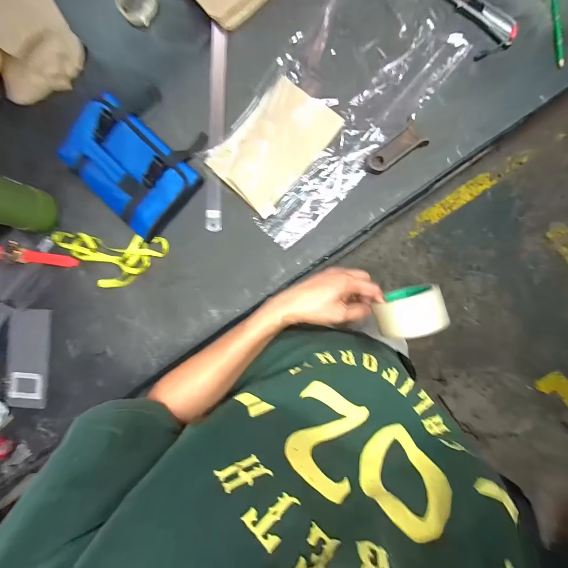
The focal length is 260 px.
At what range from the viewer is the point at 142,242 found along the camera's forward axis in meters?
0.56

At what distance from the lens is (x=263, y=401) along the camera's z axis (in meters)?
0.28

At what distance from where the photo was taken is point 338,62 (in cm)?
52.7

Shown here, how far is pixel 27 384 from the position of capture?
0.59m

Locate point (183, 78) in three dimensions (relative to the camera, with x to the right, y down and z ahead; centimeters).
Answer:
(-23.0, -46.9, 58.6)

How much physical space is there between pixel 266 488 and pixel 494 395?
5.395ft

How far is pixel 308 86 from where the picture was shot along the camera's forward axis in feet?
1.74

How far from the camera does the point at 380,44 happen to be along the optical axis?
52.0cm

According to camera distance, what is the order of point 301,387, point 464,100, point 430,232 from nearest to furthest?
point 301,387
point 464,100
point 430,232

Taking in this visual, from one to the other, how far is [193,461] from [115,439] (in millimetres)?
98

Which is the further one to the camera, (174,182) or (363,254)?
(363,254)

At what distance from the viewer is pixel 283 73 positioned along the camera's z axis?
0.53 meters

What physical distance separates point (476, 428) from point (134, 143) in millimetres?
1863

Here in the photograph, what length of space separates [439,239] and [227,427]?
144.8cm

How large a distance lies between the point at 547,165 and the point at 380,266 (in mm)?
1046

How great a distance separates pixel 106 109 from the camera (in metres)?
0.52

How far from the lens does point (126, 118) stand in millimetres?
543

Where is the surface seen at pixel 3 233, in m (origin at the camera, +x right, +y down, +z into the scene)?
(-0.649, -0.117, 0.596)

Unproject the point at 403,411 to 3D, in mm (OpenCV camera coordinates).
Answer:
(143, 153, 309)

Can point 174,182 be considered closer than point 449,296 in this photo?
Yes

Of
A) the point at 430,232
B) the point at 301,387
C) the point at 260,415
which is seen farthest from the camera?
the point at 430,232

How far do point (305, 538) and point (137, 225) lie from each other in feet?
1.87

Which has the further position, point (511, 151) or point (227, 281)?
point (511, 151)
